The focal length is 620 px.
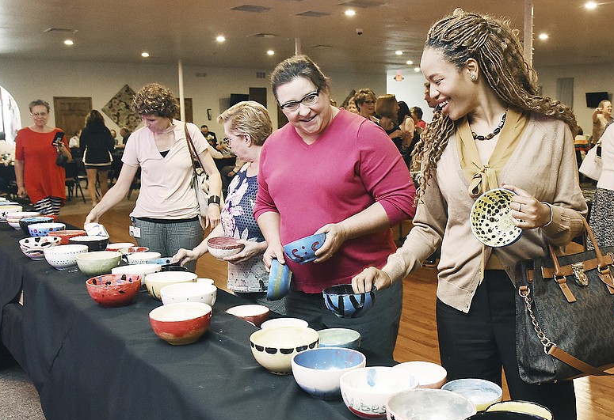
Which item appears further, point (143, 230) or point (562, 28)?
point (562, 28)

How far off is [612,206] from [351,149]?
273cm

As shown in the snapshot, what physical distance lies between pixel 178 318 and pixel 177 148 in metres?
1.74

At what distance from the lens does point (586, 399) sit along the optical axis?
2738mm

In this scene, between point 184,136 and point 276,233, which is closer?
point 276,233

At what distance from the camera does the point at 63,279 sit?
213 centimetres

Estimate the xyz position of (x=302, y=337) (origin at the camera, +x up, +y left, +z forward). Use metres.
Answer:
(-0.28, 0.01, 1.34)

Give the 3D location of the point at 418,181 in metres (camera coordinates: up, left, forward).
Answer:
(0.07, -0.29, 1.60)

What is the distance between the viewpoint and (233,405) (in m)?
1.15

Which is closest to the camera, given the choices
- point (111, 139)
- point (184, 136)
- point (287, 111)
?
point (287, 111)

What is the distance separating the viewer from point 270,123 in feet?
8.10

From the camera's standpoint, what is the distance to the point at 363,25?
1000 cm

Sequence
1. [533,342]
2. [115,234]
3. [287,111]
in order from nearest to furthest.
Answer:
[533,342] < [287,111] < [115,234]

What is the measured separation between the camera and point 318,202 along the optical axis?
1831 millimetres

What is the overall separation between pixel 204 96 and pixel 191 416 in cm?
1634

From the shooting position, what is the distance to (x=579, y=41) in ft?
41.0

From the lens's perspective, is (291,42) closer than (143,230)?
No

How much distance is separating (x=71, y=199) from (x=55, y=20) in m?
3.59

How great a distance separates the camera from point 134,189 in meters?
12.2

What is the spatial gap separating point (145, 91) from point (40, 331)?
1365 mm

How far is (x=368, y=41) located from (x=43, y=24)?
5853 millimetres

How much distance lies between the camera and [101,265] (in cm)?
210

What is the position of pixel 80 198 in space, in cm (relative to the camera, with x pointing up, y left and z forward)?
(21, 425, 1164)
